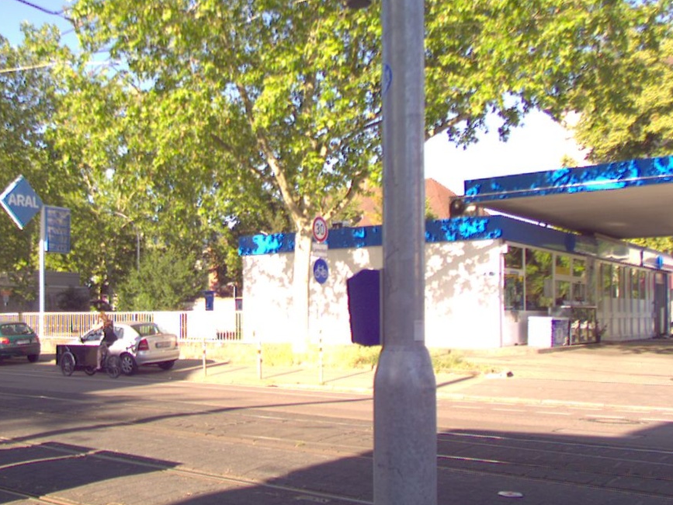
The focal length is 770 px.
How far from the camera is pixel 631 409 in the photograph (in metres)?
14.0

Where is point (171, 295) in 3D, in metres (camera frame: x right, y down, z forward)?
(-6.73, 1.71, 31.11)

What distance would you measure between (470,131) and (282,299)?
31.3ft

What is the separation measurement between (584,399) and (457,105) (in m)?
13.8

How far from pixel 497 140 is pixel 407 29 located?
2060 cm

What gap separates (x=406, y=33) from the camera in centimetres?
203

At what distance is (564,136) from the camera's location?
2577 inches

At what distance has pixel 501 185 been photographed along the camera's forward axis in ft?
78.4

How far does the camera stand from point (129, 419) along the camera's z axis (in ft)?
32.0

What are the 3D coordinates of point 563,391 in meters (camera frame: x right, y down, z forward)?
(4.31, 2.66, 15.98)

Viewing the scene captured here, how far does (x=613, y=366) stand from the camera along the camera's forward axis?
19.7m

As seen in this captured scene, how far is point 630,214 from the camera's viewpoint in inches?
1131

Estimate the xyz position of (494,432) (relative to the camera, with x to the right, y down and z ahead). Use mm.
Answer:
(1784, 2034, 9330)

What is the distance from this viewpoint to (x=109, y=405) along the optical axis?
37.8ft

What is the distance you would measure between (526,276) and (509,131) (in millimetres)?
5760

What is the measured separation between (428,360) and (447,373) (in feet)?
3.35

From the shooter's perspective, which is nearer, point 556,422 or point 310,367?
point 556,422

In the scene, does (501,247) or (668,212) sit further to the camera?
(668,212)

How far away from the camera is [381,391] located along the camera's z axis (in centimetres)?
1660

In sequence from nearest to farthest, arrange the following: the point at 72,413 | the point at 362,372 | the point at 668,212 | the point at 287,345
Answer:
the point at 72,413 < the point at 362,372 < the point at 287,345 < the point at 668,212

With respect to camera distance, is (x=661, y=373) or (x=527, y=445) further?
(x=661, y=373)

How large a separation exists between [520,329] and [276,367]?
8.29 m

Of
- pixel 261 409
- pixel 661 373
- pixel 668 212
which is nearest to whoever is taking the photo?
pixel 261 409
